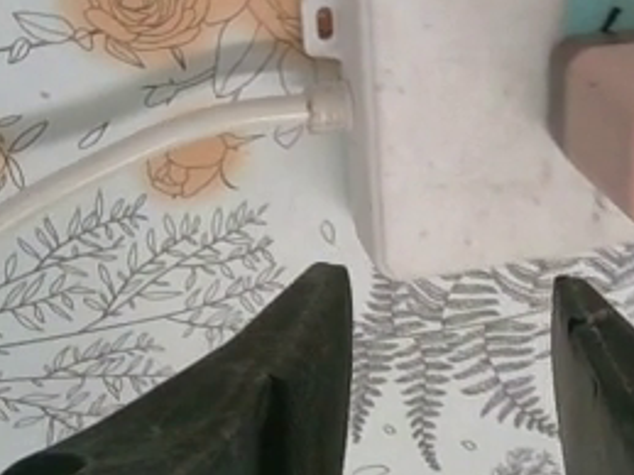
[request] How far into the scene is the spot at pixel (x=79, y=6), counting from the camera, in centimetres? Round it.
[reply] 21 cm
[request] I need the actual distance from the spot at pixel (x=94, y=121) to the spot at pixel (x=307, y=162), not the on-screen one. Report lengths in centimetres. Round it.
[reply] 5 cm
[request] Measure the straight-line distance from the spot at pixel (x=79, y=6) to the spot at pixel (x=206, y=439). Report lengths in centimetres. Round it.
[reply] 15 cm
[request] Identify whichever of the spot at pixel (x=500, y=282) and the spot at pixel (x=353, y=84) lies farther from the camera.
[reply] the spot at pixel (x=500, y=282)
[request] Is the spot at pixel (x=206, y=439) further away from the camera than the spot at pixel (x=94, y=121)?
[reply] no
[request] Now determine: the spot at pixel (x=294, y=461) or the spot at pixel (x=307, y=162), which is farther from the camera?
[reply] the spot at pixel (x=307, y=162)
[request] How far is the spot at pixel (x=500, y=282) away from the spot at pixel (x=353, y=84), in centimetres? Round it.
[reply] 8 cm
